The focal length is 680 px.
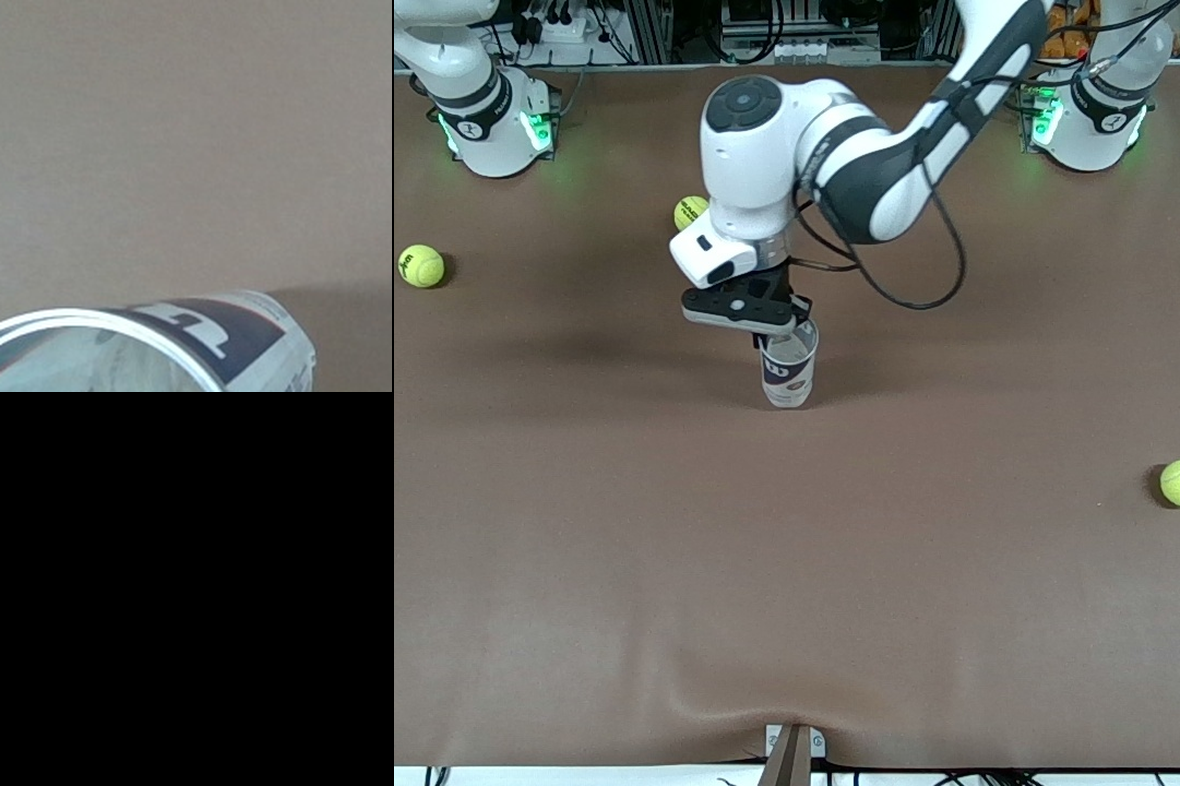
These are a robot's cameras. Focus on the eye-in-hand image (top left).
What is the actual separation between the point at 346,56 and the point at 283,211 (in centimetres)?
8.8

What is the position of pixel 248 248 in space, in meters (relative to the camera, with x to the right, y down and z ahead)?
(0.028, 0.027, 0.350)

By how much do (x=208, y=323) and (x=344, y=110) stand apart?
20.3cm

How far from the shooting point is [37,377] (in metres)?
0.19

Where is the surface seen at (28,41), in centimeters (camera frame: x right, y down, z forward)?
(-8.8, -8.3, 38.4)

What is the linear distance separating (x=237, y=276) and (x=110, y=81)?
4.89 inches

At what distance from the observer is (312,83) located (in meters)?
0.35

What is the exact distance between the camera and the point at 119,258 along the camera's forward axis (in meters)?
0.36

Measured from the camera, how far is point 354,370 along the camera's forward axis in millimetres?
333

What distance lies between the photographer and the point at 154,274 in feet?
1.18

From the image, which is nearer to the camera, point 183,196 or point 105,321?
point 105,321

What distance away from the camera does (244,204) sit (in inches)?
13.87

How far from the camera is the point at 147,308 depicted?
174 millimetres

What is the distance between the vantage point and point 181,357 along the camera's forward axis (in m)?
0.15

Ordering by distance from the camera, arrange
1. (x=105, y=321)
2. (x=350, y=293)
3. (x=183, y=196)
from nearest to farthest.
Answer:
(x=105, y=321), (x=350, y=293), (x=183, y=196)

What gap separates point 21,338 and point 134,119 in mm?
208

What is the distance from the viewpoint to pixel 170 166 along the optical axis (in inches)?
14.25

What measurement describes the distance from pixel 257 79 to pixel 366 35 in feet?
0.20

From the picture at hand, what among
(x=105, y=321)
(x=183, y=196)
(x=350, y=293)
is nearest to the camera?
(x=105, y=321)

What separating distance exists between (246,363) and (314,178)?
0.19 metres

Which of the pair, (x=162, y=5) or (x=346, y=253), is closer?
(x=346, y=253)

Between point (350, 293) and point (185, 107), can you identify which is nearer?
point (350, 293)

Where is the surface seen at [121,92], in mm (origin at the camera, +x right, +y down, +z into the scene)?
(-38, -54, 371)
